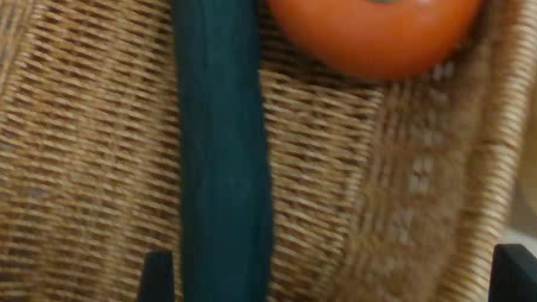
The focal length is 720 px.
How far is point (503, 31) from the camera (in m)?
0.258
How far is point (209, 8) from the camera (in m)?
0.293
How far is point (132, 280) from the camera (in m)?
0.313
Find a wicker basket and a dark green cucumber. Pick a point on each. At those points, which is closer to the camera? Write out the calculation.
Wicker basket: at (5, 137), depth ≈ 33.4 cm
Dark green cucumber: at (227, 208), depth ≈ 26.9 cm
Depths: 26.9 < 33.4
Closer to the camera: dark green cucumber
